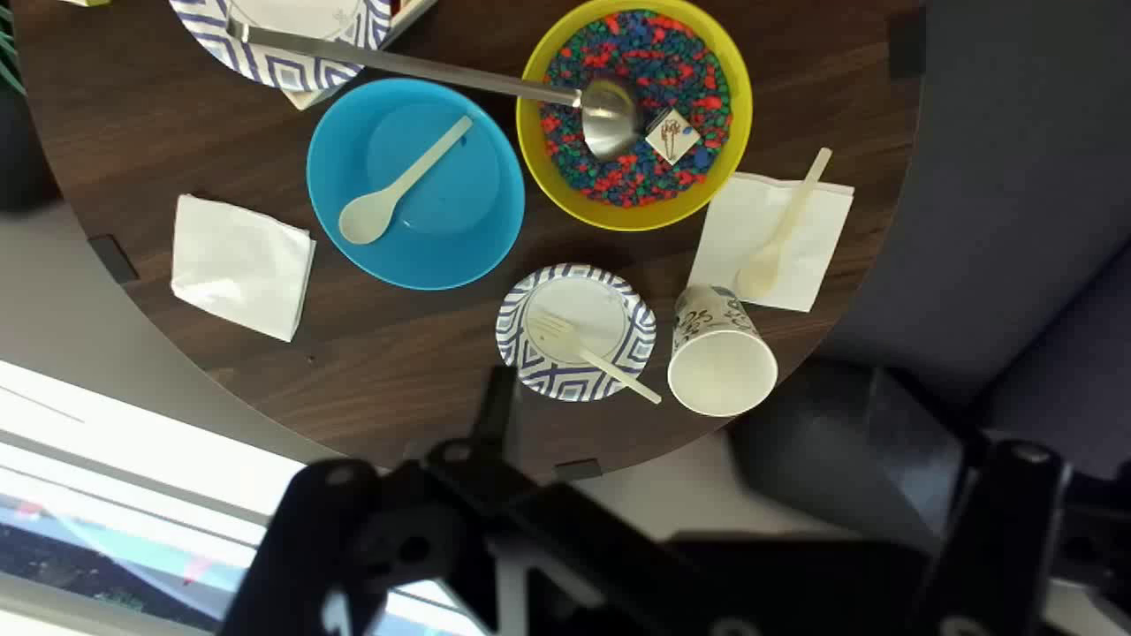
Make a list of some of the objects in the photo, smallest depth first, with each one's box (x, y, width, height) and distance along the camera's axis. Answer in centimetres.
metal ladle: [226, 18, 416, 143]; 48.8 cm
yellow bowl: [517, 0, 236, 231]; 52.1 cm
paper cup: [668, 285, 110, 132]; 54.1 cm
white napkin: [689, 173, 165, 139]; 58.1 cm
blue bowl: [307, 79, 218, 211]; 59.3 cm
white napkin: [171, 195, 144, 147]; 63.0 cm
patterned paper plate: [496, 264, 160, 138]; 63.7 cm
white fork: [528, 310, 134, 95]; 64.5 cm

